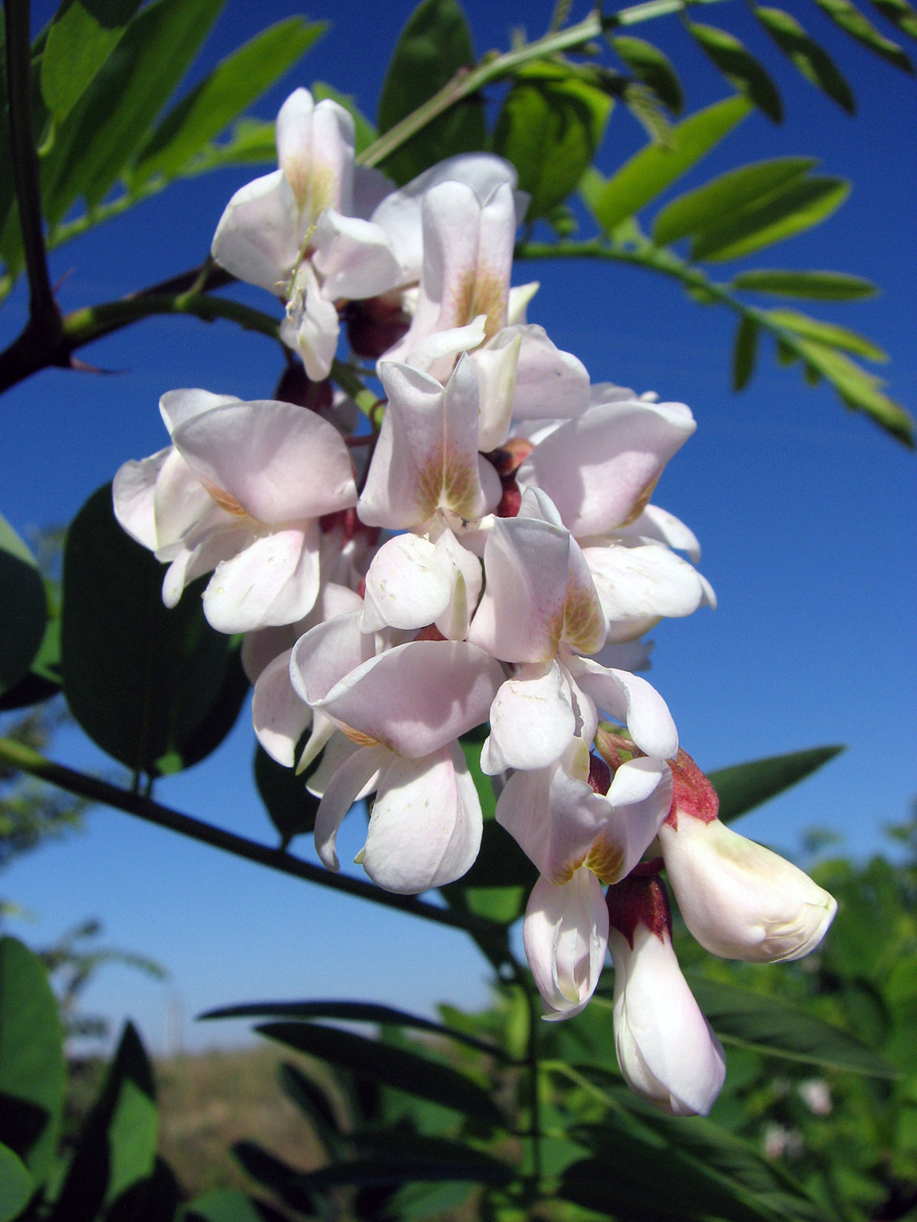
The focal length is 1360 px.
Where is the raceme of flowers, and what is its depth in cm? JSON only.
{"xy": [466, 588], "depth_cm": 11.8}
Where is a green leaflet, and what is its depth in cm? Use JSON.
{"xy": [140, 651], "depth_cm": 16.5}
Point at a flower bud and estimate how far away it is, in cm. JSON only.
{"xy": [658, 1007], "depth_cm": 11.8}
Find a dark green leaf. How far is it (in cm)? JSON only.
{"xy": [350, 1016], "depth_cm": 17.0}
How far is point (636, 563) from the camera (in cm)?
12.6
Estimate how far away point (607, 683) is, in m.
0.120
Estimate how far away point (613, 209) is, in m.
0.213
